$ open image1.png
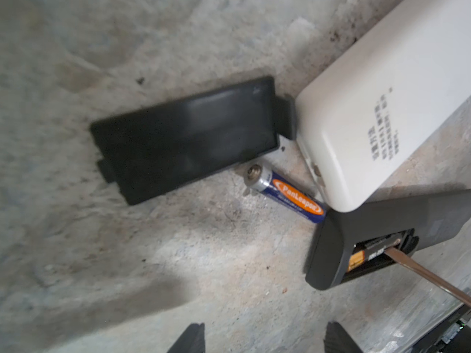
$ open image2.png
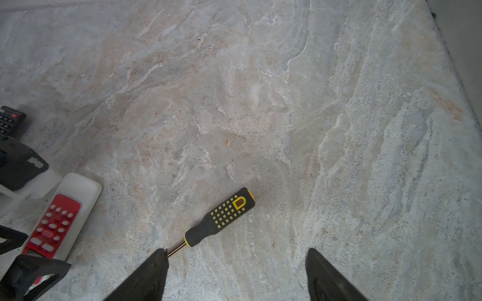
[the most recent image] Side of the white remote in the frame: left.
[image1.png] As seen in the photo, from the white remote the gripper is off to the left.
